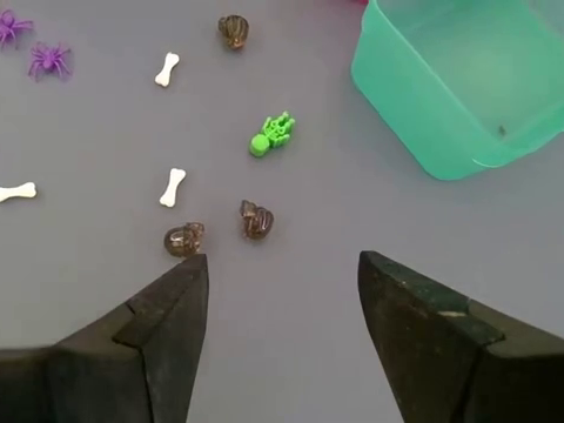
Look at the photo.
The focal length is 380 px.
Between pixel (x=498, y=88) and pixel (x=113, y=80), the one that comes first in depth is pixel (x=113, y=80).
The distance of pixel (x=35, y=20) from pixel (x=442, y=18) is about 304mm.
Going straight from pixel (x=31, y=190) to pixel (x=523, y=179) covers 324mm.
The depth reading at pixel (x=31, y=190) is 216mm.
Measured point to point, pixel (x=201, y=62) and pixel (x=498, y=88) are 220mm apart.
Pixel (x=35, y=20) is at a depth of 252mm.
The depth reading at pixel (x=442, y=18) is 309mm.
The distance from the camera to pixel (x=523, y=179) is 279mm.
